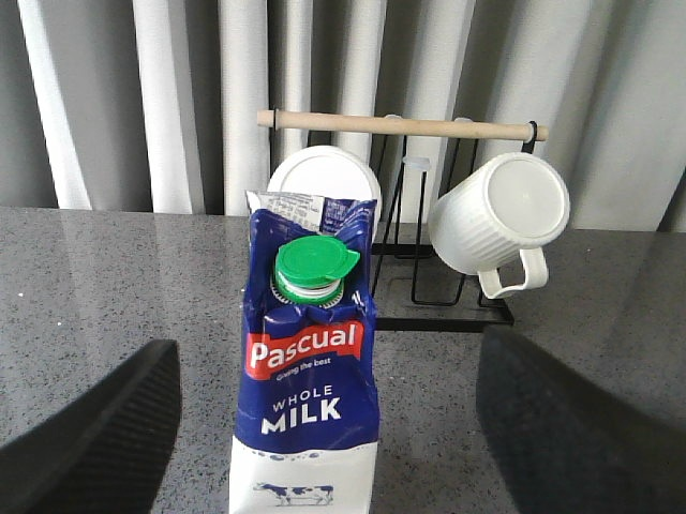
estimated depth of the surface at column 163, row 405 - 9.5 centimeters
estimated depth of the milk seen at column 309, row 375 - 22.3 centimeters
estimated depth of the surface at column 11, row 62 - 55.7 centimeters
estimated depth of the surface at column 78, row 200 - 60.6 centimeters
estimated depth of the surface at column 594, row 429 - 7.2 centimeters
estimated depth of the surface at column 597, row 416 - 7.5 centimeters
